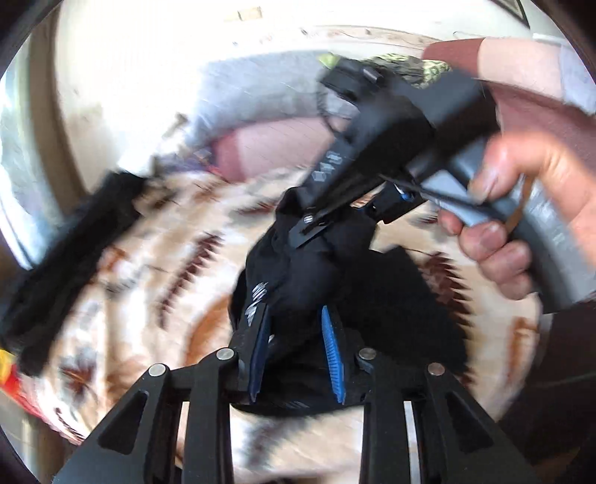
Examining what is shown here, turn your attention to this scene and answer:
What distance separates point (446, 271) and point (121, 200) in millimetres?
838

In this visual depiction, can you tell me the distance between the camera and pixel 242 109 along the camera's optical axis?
0.623 metres

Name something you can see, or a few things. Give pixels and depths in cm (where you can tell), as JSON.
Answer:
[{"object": "cream leaf-print blanket", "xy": [157, 268], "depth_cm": 35.3}, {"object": "pink pillow", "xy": [276, 142], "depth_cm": 68.9}, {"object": "black pants", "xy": [346, 298]}]

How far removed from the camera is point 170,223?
450 millimetres

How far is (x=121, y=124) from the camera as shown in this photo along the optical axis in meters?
0.761

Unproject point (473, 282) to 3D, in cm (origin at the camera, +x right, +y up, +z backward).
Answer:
(24.5, -4.5, -24.5)

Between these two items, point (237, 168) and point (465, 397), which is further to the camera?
point (237, 168)

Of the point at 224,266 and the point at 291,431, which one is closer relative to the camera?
the point at 291,431

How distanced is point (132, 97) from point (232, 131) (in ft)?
2.155

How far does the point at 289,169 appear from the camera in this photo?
696mm

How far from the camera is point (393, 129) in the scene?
83 millimetres

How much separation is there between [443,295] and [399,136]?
235 mm

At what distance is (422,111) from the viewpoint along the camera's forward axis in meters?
0.079

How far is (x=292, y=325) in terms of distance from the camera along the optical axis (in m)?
0.141

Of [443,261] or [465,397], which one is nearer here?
[465,397]

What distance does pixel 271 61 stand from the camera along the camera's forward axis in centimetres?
64.3

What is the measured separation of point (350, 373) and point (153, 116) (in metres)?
1.198

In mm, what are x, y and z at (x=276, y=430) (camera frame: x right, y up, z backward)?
(-19, -171, -166)
